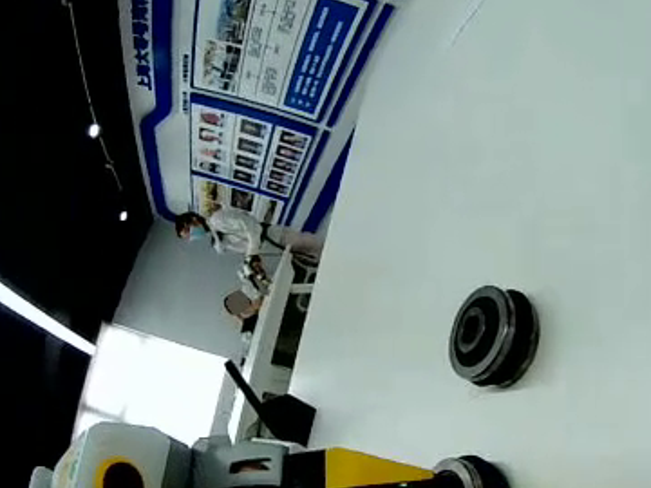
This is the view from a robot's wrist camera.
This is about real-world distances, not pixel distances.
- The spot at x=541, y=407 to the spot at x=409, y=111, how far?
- They're about 444 millimeters apart.
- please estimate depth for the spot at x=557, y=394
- Close to 111 millimeters.
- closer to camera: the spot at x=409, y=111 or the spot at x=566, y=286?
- Should be the spot at x=566, y=286.
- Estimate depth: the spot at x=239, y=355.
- Around 4058 millimeters.
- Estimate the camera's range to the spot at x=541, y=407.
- Approximately 116 millimeters.
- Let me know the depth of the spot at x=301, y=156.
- Somewhere near 3189 millimeters.
